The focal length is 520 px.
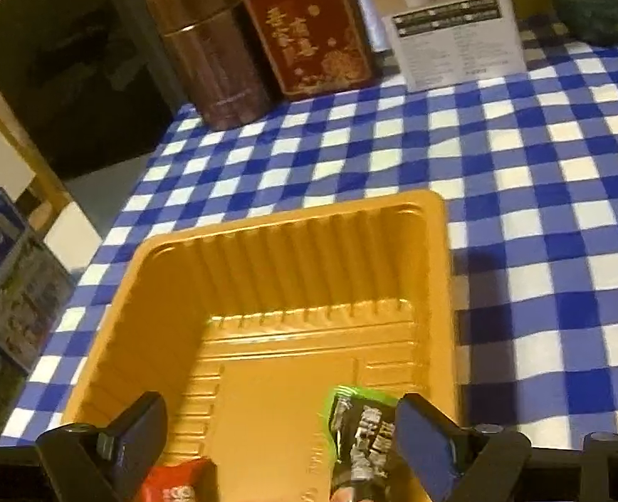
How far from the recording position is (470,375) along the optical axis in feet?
0.948

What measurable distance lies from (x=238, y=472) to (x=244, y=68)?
1.504ft

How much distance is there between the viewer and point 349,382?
0.314m

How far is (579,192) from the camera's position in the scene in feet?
1.178

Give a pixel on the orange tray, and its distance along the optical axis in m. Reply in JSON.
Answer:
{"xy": [284, 239], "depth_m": 0.348}

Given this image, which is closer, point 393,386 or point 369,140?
point 393,386

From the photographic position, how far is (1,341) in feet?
2.577

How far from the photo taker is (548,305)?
0.301 meters

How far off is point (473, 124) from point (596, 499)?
0.448 meters

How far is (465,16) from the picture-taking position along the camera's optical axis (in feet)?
1.568

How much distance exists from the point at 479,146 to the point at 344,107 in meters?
0.183

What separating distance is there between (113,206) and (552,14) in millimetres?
842

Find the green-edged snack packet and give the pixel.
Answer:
(358, 456)

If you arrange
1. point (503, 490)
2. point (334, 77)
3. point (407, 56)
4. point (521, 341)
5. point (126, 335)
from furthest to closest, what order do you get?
point (334, 77), point (407, 56), point (126, 335), point (521, 341), point (503, 490)

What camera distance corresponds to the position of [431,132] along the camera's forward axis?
483mm

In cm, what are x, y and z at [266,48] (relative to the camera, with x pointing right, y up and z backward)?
(-4.7, 23.3, -58.3)

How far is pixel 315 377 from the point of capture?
12.82 inches

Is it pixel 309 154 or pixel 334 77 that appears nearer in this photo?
pixel 309 154

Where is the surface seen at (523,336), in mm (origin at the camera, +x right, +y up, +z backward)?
(127, -49, -293)
